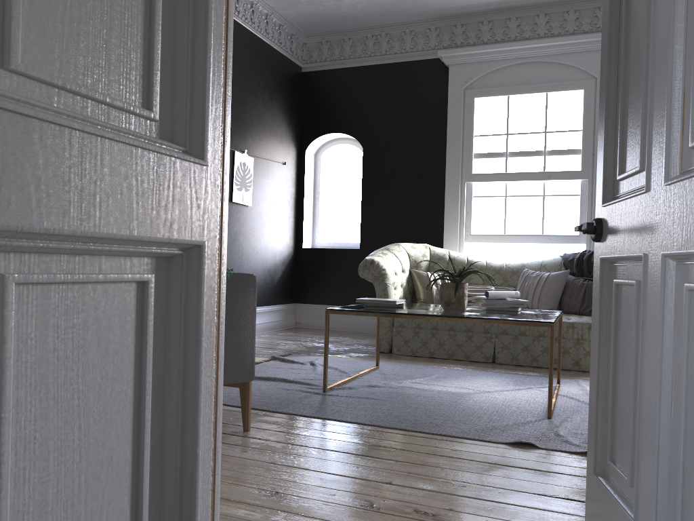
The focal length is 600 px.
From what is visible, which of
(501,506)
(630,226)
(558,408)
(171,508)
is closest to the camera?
(171,508)

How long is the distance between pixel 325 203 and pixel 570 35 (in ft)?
12.0

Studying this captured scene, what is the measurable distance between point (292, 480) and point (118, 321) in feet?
4.91

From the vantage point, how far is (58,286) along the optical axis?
957mm

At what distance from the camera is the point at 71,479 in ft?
3.26

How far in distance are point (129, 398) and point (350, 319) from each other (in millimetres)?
6766

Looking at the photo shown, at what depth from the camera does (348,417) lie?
132 inches

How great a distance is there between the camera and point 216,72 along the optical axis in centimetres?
126

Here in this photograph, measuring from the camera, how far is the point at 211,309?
1274 millimetres

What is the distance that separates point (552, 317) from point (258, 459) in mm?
2103

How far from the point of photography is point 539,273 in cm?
612

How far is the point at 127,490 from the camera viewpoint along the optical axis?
1117 millimetres

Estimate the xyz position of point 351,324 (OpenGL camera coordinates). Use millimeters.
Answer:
(57, -678, -7829)

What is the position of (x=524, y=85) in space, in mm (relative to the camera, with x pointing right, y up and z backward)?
(2056, 2172, -6972)

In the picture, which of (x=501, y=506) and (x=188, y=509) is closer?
(x=188, y=509)

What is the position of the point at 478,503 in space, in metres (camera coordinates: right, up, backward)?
(0.48, -0.84, -2.19)

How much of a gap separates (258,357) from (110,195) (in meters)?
4.58

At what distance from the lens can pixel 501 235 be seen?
7.10 m

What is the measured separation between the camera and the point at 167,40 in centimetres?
118

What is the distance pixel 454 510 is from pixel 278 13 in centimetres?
664

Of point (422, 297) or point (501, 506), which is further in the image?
point (422, 297)

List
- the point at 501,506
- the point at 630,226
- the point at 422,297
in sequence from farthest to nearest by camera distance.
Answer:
the point at 422,297
the point at 501,506
the point at 630,226
